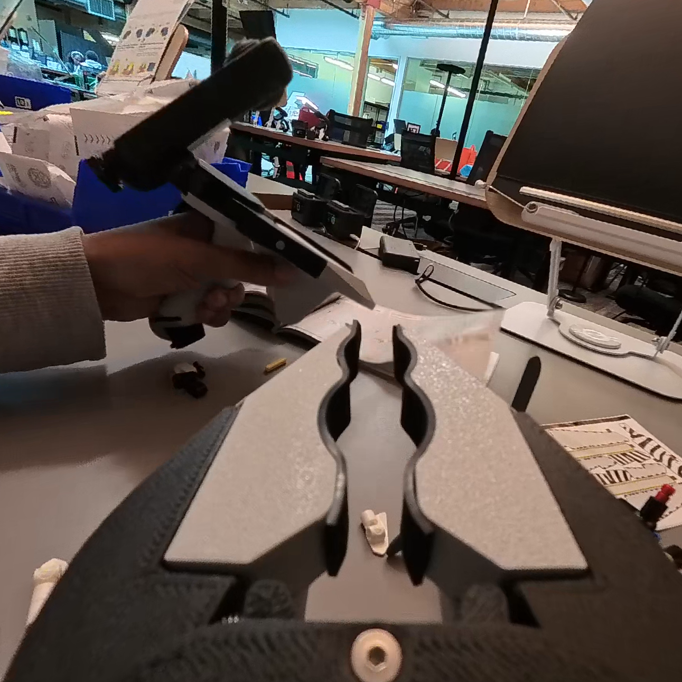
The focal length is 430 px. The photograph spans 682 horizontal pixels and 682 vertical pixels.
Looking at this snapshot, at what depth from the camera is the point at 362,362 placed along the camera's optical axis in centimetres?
36.8

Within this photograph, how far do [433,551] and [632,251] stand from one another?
0.431 meters

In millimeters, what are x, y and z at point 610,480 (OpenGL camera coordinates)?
(187, -97, -272)

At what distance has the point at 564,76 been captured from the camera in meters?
0.459

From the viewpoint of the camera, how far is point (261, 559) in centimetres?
6.4

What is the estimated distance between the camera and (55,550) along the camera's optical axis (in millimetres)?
184

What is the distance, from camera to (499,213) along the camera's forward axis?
485mm

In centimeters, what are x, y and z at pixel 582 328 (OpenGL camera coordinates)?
(31.1, 1.4, -52.0)

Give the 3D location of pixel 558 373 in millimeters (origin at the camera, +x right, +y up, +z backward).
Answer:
(224, -35, -417)

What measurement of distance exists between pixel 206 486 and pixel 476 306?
54.2 cm

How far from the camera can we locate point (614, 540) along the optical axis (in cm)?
6.2

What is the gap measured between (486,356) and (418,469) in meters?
0.363

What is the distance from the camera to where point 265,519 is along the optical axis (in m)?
0.070

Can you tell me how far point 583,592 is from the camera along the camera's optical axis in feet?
0.182

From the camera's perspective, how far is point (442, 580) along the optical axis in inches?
2.79
